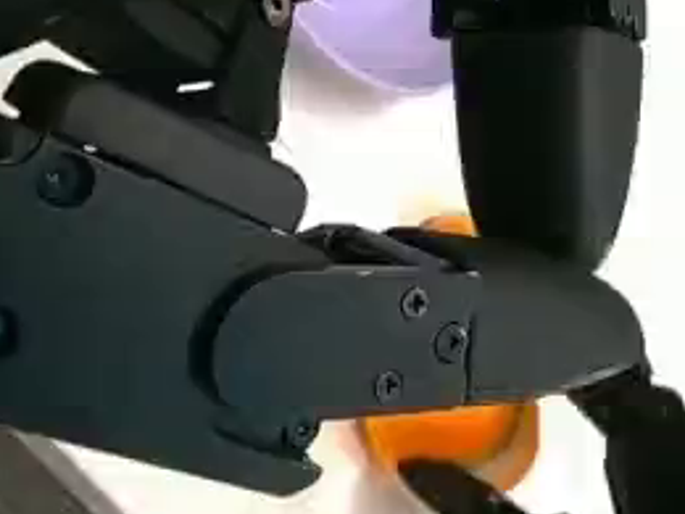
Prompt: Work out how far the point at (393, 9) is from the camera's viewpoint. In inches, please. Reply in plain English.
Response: It's about 13.7 inches away.

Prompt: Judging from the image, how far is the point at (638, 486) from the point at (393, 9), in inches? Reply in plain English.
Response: Just about 6.8 inches.

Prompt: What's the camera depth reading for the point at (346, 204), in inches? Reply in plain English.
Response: Its depth is about 14.0 inches.

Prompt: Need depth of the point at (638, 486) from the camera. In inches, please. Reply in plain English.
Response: I'd estimate 11.1 inches.

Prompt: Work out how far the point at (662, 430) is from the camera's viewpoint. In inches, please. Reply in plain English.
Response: Approximately 11.2 inches.

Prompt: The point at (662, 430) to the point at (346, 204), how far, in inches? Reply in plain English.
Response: approx 5.2 inches

